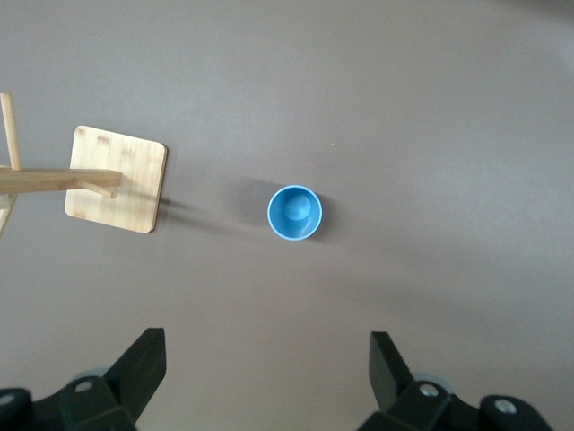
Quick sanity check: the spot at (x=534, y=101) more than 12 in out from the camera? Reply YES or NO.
YES
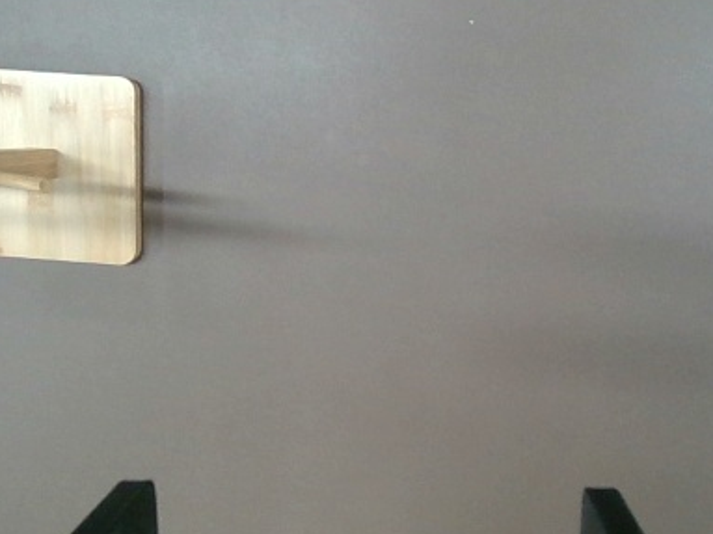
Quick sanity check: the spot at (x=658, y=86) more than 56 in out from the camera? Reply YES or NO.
NO
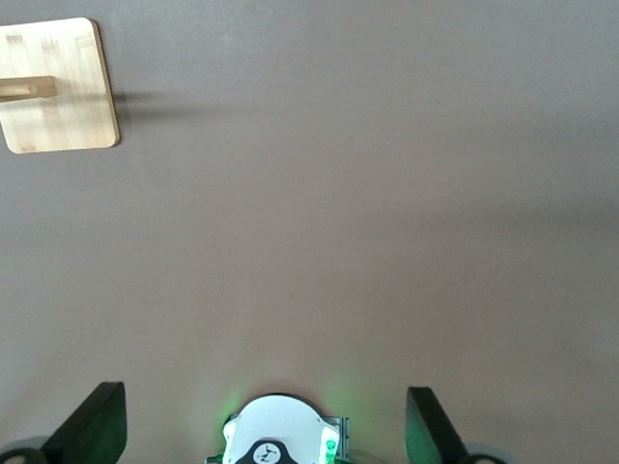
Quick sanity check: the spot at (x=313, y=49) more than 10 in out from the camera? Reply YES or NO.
YES
